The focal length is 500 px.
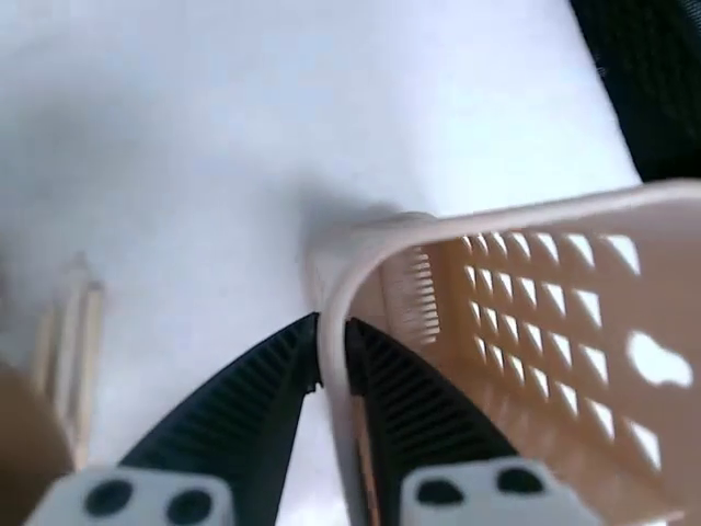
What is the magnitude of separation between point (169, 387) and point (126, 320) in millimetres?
37

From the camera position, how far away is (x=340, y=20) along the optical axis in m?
0.252

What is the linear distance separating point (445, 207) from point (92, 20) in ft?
0.626

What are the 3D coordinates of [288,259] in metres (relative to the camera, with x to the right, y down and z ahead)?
(-0.028, 0.002, 0.250)

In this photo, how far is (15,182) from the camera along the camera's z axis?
20.7 centimetres

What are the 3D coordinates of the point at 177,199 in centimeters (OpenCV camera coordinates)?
(-7.7, -2.6, 22.9)

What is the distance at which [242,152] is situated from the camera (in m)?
0.236

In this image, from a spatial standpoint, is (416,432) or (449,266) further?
(449,266)

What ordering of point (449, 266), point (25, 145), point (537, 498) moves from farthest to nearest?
point (449, 266) > point (25, 145) > point (537, 498)

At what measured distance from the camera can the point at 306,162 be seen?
24.8 centimetres

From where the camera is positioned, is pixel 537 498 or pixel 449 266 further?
pixel 449 266

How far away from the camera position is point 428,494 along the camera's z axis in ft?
0.247

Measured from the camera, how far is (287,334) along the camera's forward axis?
0.126m

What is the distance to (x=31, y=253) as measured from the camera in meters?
0.211

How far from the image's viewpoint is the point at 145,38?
0.220 metres

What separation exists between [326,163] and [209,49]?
7.5cm

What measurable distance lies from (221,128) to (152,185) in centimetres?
4.1
